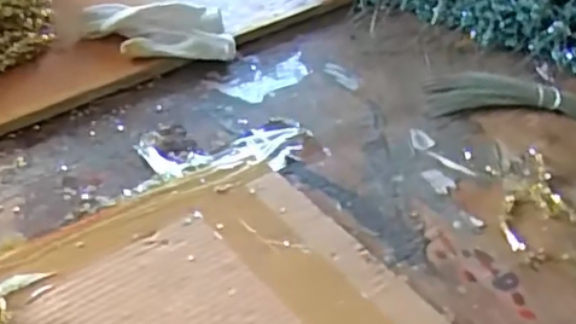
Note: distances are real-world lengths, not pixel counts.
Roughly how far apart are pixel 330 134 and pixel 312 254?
0.153 m

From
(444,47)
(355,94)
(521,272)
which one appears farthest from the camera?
(444,47)

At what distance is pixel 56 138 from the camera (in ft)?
2.010

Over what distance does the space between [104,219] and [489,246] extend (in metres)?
0.304

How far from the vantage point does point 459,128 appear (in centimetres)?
70.7

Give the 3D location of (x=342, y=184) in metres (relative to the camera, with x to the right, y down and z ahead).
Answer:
(0.044, 0.018, 0.618)

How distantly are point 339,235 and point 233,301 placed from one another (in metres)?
0.109

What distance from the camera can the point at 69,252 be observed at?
512 mm

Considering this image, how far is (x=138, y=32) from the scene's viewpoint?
2.304 feet

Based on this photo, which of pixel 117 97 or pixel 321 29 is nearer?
pixel 117 97

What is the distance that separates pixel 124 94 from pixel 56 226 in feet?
0.612

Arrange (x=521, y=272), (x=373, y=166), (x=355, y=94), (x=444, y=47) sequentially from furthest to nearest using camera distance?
(x=444, y=47)
(x=355, y=94)
(x=373, y=166)
(x=521, y=272)

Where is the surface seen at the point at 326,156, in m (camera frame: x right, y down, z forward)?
(0.032, -0.006, 0.641)

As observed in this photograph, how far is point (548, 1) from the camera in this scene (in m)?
0.811

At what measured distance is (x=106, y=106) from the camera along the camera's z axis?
2.159 feet

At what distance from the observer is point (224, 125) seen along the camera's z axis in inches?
26.20

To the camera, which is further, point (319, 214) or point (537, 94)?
point (537, 94)

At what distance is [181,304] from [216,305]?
0.025 metres

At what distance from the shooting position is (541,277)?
0.572m

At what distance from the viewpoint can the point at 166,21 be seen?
0.721 m

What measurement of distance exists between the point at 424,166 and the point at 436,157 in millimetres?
17

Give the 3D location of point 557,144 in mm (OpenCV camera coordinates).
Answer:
(246, -19, 703)

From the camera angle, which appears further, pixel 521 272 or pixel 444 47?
pixel 444 47
